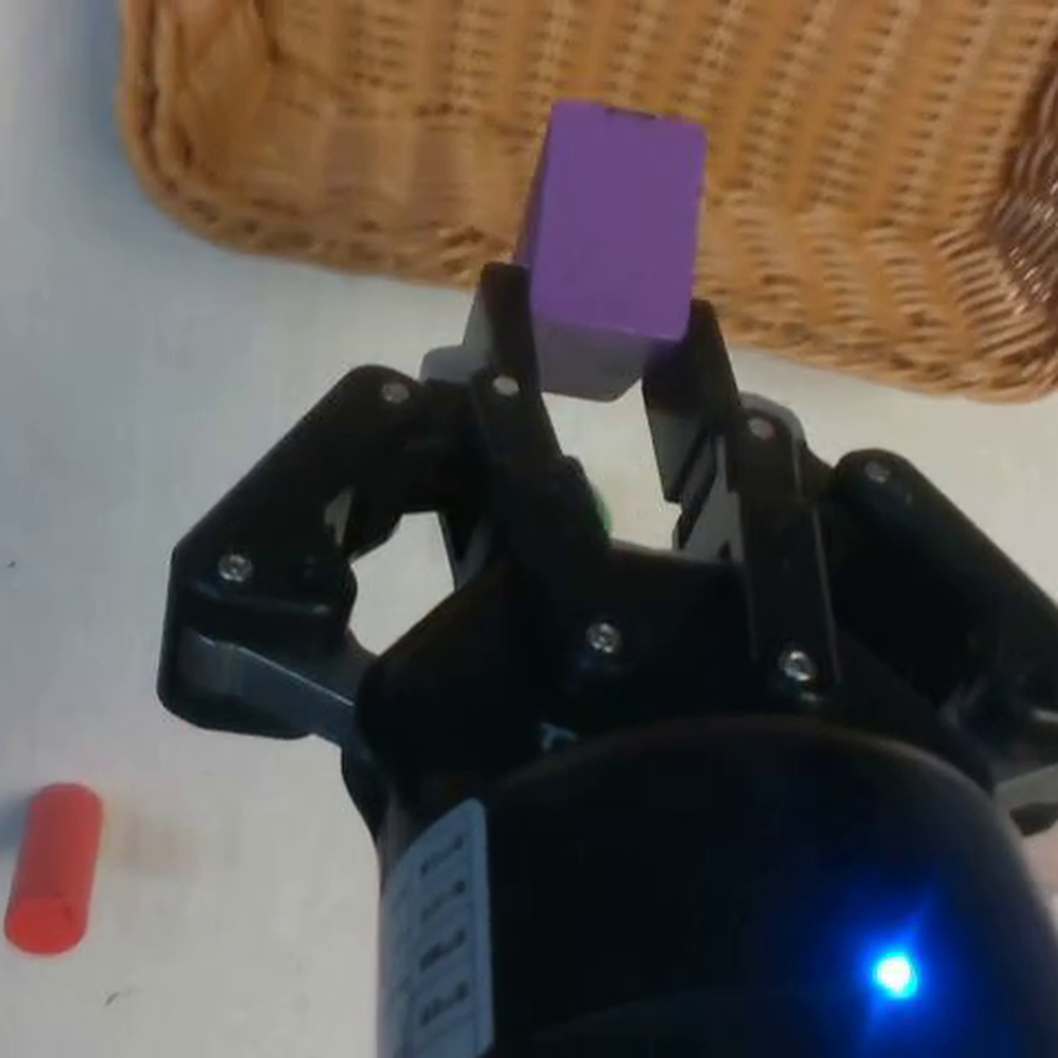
- To slide the block at x=613, y=219 until it touches the cylinder at x=51, y=869, which way, right or left, must the block at x=613, y=219 be pushed as seen in the image?
a. right
b. left
- b. left
- Would the block at x=613, y=219 need a longer hook than the cylinder at x=51, y=869 to pull it in to the camera?
a. yes
b. no
- b. no
- Suppose you list the objects from nearest to farthest relative to the camera. Is the block at x=613, y=219 listed later than the cylinder at x=51, y=869?
a. no
b. yes
- a. no
- If a zoomed-in crop is centered on the cylinder at x=51, y=869 and I want it on the block at x=613, y=219 instead, which way do I slide the crop, right or left?
a. right
b. left
- a. right
